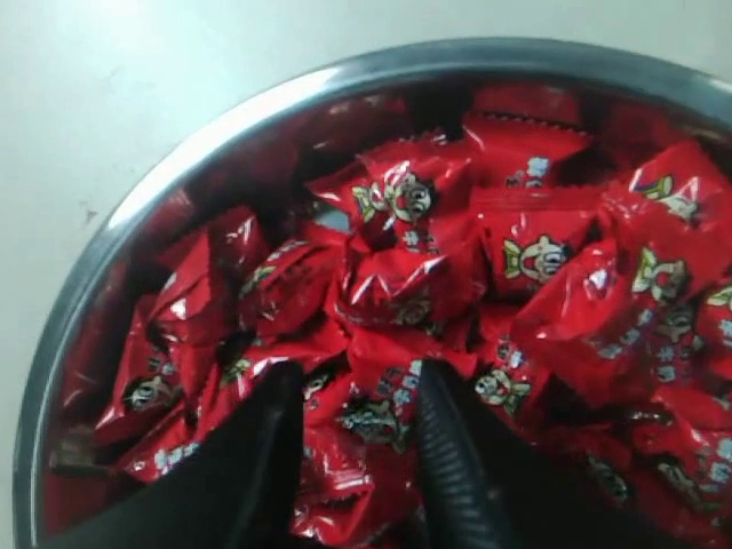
Prompt: Distance between point (x=727, y=119) and point (x=434, y=214) please
a) 1.1 inches
b) 2.4 inches
c) 1.6 inches
Response: b)

Prompt: Distance between point (x=61, y=237) and point (x=363, y=287) please
a) 4.8 inches
b) 1.2 inches
c) 9.9 inches
d) 2.4 inches
Response: a)

Prompt: Distance between point (x=621, y=82) and point (x=572, y=256) please
a) 2.1 inches
b) 1.5 inches
Response: b)

Prompt: camera to point (x=621, y=82) distance pls
a) 46.8 inches
b) 4.5 inches
c) 21.4 inches
d) 9.8 inches
Response: b)

Prompt: Which of point (x=727, y=119) or point (x=379, y=395) is the shorter distance from the camera?
a) point (x=727, y=119)
b) point (x=379, y=395)
Response: a)

Prompt: What distance is point (x=363, y=287) from the camera at?
a) 5.1 inches
b) 2.5 inches
c) 1.3 inches
d) 0.6 inches
Response: a)

Prompt: Point (x=61, y=237) vs point (x=572, y=256): how much deeper into the scene is the first?
a) 4.9 inches
b) 2.6 inches
c) 1.4 inches
d) 0.8 inches
Response: b)

